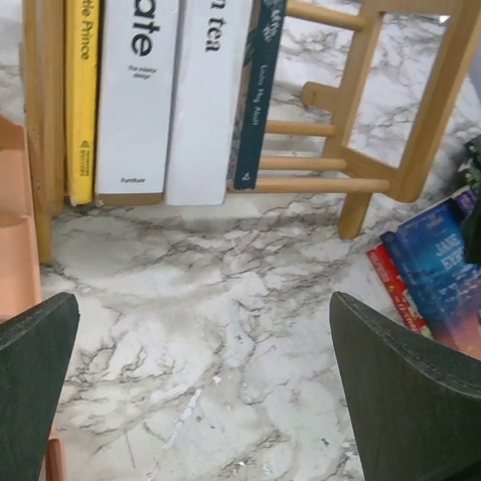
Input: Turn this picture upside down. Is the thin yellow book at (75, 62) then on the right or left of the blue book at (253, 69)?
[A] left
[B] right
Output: B
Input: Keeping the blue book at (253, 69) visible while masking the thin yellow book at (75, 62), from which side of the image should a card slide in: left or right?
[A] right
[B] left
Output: B
